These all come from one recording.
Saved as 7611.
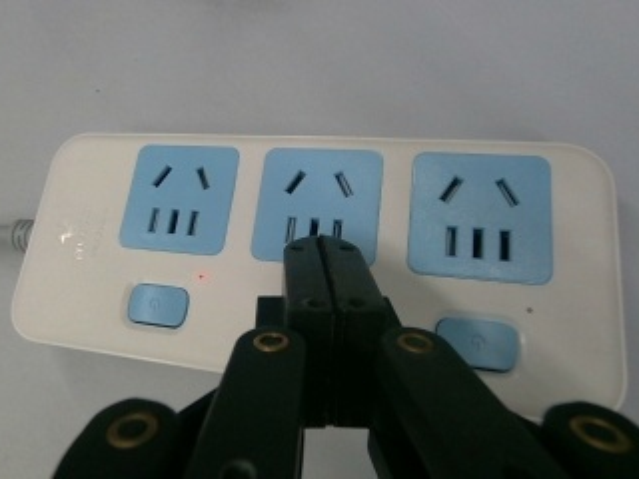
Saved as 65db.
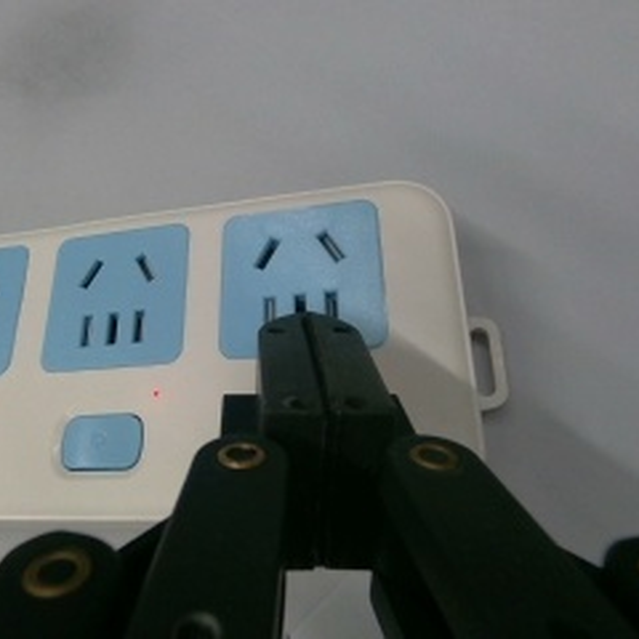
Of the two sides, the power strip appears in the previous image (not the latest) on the right.
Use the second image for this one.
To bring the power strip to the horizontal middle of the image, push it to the right.
